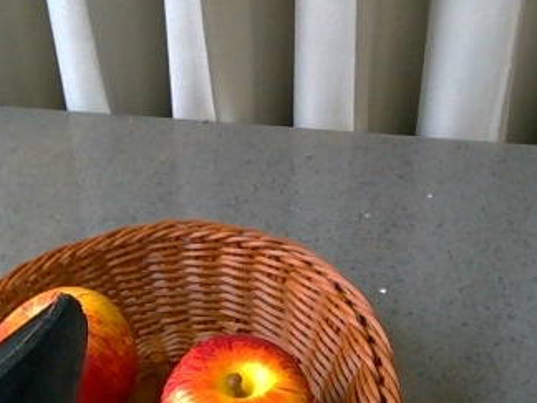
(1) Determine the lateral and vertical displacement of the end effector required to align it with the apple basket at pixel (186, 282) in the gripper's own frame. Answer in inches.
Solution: left by 2.8in and down by 7.7in
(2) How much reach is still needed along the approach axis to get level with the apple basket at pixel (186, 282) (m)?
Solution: 0.251m
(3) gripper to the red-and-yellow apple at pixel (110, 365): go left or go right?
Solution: left
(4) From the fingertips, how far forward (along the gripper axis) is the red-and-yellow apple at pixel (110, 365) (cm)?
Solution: 15.6cm
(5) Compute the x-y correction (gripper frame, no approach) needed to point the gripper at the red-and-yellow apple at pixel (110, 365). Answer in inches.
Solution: left by 3.7in and down by 6.7in
